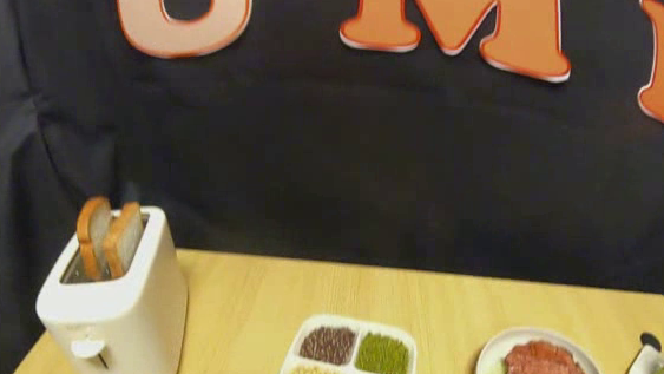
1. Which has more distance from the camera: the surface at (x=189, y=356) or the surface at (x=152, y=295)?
surface at (x=189, y=356)
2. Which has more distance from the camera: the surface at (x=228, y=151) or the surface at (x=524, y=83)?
surface at (x=228, y=151)
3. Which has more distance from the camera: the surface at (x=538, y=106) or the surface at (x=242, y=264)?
surface at (x=242, y=264)
